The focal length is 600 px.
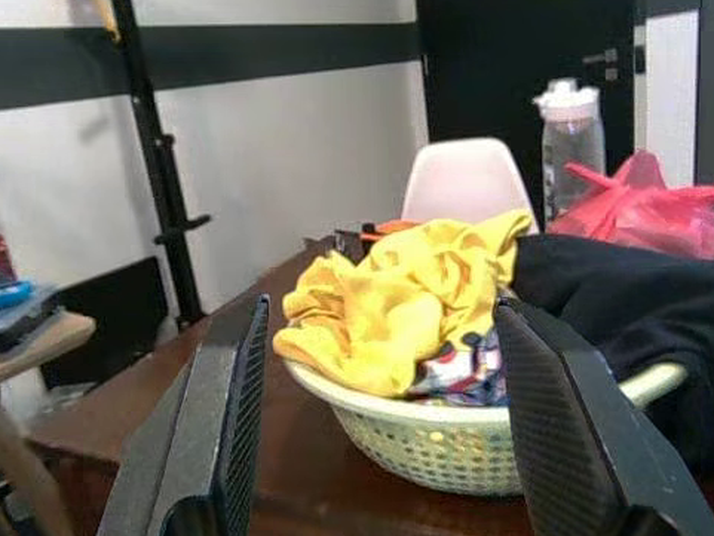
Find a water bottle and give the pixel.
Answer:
(569,141)

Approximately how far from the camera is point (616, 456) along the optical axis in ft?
0.244

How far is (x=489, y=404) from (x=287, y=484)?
0.148m

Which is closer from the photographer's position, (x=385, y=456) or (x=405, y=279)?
(x=385, y=456)

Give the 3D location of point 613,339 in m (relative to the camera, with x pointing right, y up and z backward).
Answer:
(0.151, -0.042, -0.367)

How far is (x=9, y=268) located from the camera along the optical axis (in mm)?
774

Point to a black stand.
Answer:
(150, 110)

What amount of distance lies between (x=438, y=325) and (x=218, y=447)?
0.361 m

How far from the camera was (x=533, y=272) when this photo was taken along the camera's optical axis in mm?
476

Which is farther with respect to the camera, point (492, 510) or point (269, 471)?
point (269, 471)

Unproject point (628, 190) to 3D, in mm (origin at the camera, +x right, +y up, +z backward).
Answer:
(284, 82, -645)

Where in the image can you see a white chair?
(462, 180)

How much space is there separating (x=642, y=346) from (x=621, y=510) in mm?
294

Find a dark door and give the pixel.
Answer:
[523,23]

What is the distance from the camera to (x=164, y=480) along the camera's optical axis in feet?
0.228

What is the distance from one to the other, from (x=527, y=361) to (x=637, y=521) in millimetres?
33

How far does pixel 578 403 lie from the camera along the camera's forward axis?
82 millimetres

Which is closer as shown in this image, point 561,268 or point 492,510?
point 492,510

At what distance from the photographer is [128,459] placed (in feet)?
0.241

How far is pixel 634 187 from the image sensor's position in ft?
2.155

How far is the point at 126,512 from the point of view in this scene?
0.067m
